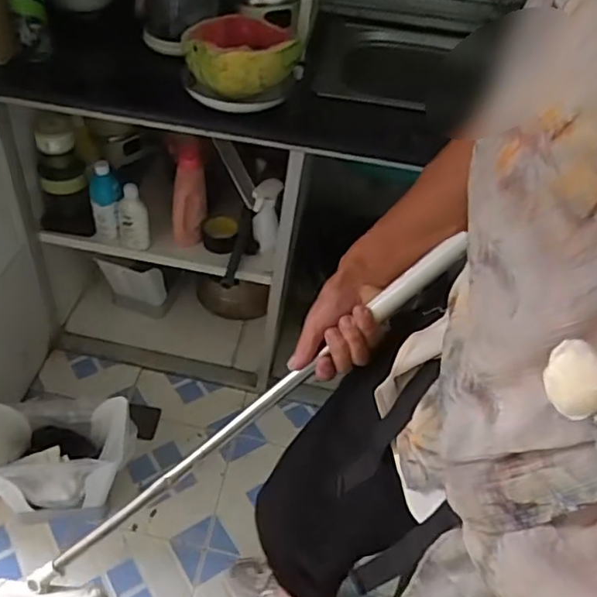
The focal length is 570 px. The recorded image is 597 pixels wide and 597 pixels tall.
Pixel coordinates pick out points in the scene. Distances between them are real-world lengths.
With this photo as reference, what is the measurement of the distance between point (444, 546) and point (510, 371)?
175 millimetres

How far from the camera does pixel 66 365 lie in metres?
1.51

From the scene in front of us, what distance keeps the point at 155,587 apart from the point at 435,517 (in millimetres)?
926

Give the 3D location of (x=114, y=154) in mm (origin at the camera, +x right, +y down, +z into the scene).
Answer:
(-500, -386, 1508)

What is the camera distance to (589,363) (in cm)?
24.2

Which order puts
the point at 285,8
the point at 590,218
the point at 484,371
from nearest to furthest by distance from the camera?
the point at 590,218 < the point at 484,371 < the point at 285,8

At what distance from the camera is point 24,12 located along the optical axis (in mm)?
1027

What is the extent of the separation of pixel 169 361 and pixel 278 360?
1.050 ft

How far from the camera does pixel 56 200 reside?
1316mm

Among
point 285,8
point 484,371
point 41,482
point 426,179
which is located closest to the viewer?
point 484,371

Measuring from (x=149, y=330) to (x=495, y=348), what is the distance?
4.674 ft

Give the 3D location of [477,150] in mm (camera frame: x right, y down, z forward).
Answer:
(84, -71, 293)

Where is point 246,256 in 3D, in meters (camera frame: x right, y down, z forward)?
(-0.129, -0.098, 1.365)

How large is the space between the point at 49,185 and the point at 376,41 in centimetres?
82.5

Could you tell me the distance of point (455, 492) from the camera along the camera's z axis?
351 millimetres

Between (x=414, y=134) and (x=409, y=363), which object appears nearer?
(x=409, y=363)

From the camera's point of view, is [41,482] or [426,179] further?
[41,482]

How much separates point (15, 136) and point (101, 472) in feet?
2.37

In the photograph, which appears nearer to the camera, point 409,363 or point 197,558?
point 409,363

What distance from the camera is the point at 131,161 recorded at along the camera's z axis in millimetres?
1561

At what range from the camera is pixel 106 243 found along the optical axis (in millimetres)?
1330

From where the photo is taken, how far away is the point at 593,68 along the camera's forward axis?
0.735ft

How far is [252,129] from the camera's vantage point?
39.67 inches
